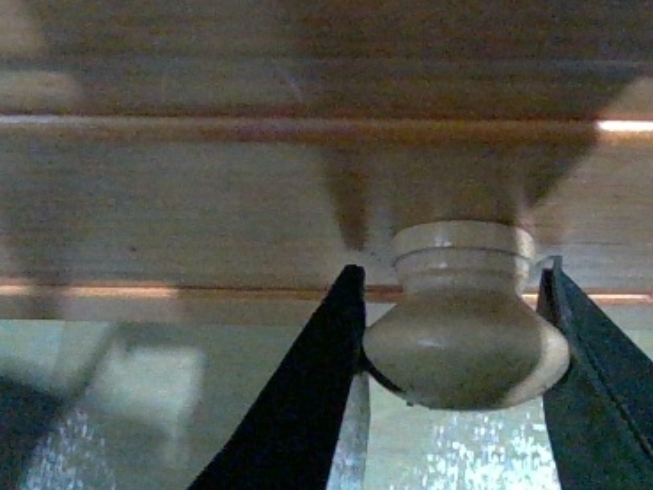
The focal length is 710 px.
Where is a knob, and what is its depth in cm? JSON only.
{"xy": [462, 341], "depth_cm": 7.7}
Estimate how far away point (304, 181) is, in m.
0.079
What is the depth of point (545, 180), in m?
0.078
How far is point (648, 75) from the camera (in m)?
0.060
